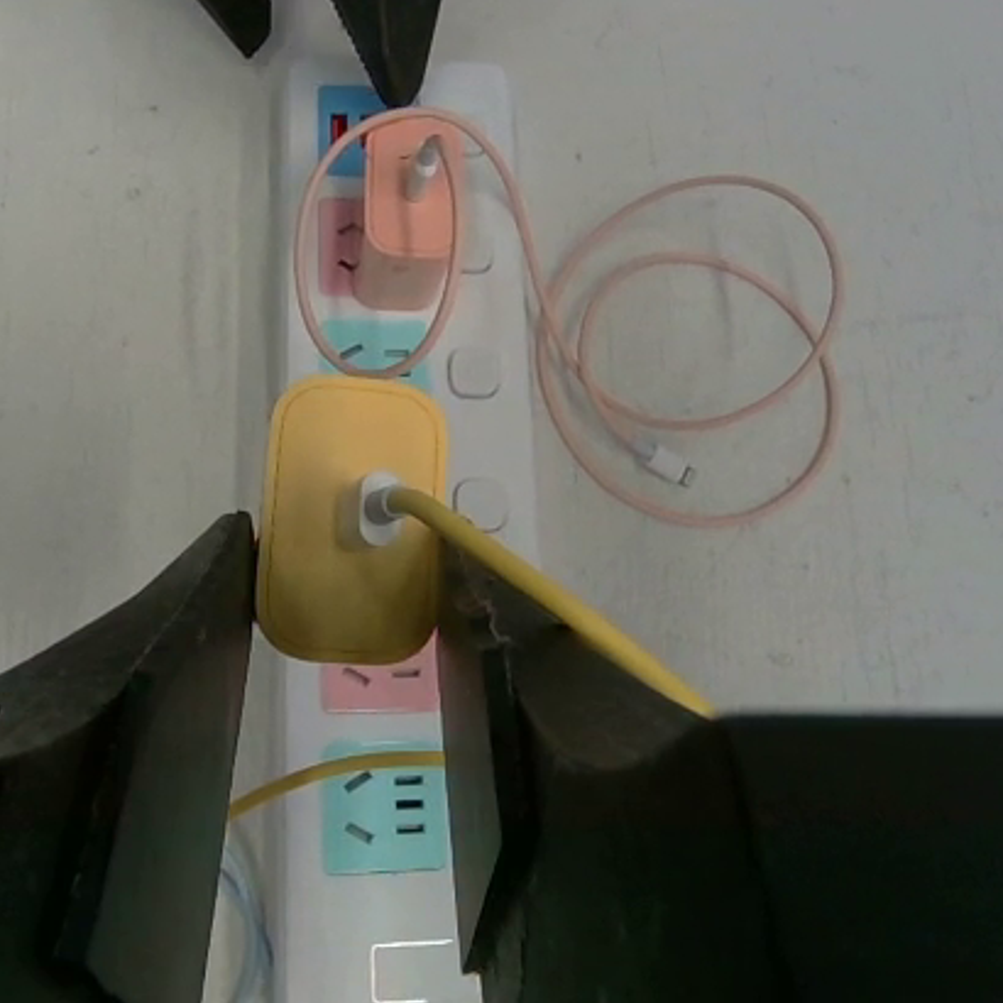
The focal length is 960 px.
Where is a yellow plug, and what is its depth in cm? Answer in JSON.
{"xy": [341, 600], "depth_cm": 13.8}
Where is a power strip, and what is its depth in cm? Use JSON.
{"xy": [368, 913], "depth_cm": 25.4}
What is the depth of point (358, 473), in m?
0.142
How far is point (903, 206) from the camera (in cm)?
37.1
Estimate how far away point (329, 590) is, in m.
0.138
